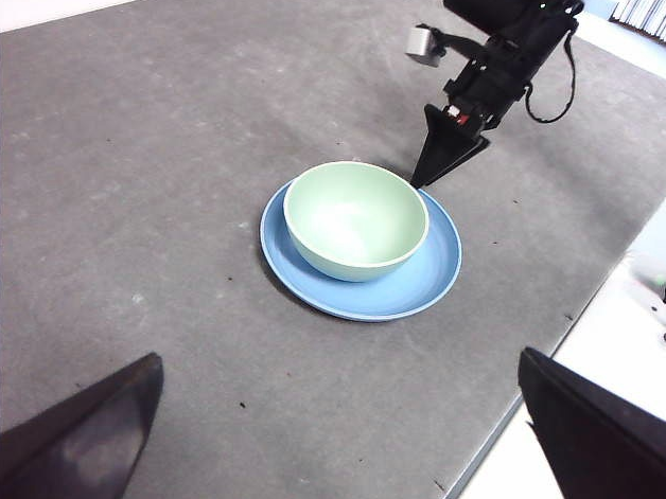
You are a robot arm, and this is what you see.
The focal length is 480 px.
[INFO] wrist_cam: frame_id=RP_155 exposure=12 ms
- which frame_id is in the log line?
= RP_155
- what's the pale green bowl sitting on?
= It's sitting on a blue plate.
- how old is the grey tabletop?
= Can't tell the tabletop's age from a photo.
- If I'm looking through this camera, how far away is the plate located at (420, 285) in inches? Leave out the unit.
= 18.1
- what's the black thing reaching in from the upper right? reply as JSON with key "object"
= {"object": "robot arm with a gripper"}
